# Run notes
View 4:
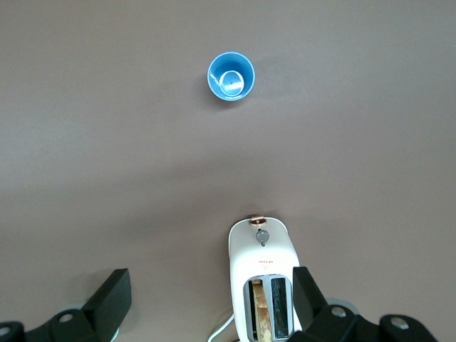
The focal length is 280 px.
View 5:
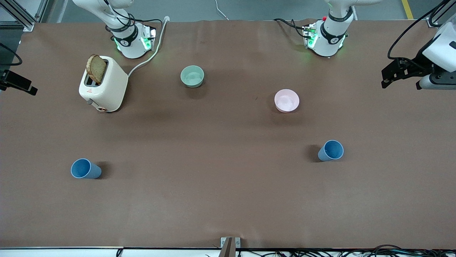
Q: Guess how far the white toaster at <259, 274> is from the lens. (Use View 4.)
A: 47.8 cm, roughly.
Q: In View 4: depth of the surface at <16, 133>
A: Close to 61.4 cm.
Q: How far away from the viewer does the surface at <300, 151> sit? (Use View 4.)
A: The surface at <300, 151> sits about 60.6 cm away.
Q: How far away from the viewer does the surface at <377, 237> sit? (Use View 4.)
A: The surface at <377, 237> sits about 64.1 cm away.
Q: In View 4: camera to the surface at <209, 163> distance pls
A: Around 61.7 cm.
